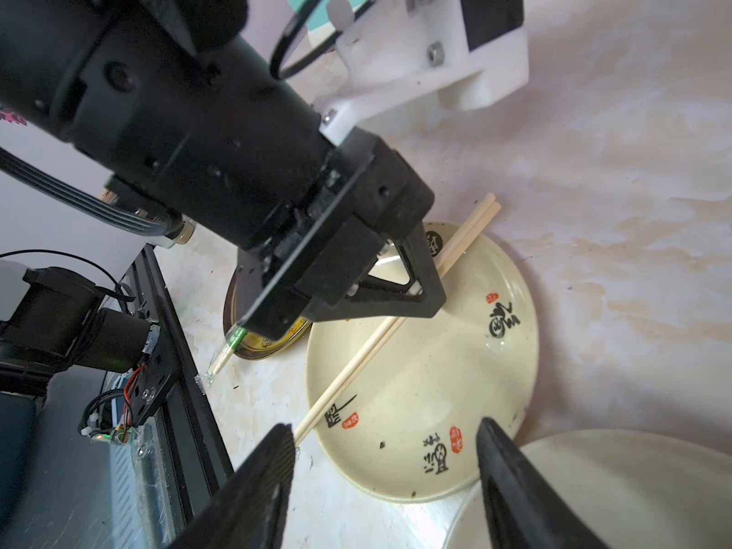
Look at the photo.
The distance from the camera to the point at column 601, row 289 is 0.15 m.
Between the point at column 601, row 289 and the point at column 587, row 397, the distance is 0.05 m.
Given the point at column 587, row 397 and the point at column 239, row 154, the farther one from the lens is the point at column 587, row 397.
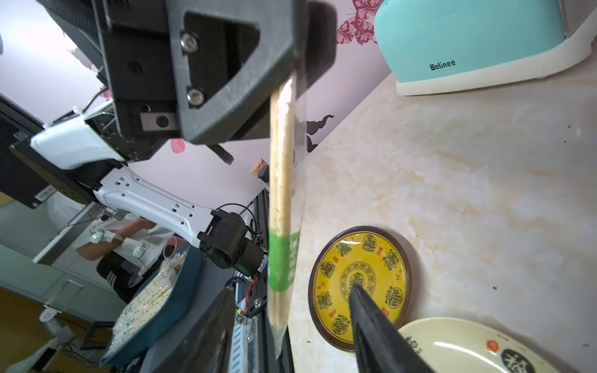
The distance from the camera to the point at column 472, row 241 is 0.23 m.
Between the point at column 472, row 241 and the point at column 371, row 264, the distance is 0.12 m.
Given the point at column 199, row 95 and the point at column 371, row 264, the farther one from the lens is the point at column 371, row 264.
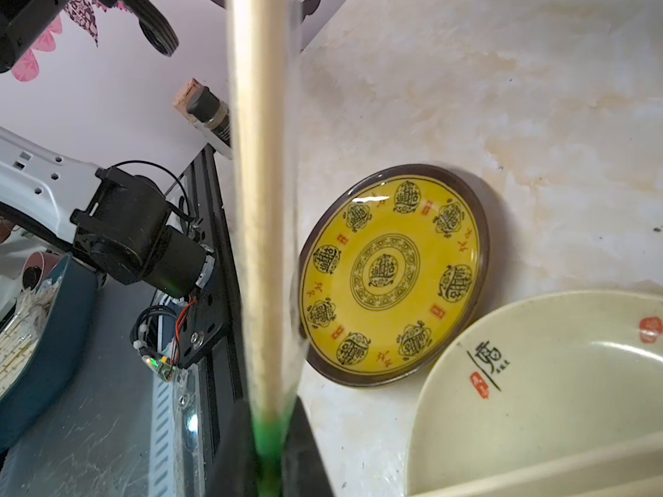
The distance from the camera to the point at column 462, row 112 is 0.32 m.
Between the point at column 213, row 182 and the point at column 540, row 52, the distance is 0.43 m.
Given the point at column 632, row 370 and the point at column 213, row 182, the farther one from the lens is the point at column 213, row 182.
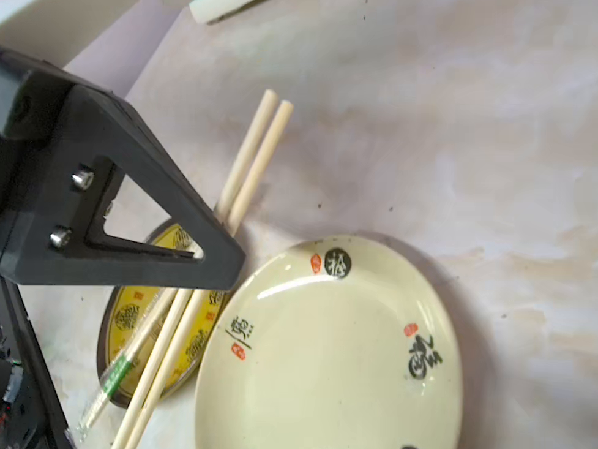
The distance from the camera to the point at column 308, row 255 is 0.25 m.
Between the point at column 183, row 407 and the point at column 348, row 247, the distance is 0.15 m.
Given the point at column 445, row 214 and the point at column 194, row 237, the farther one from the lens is the point at column 445, row 214.
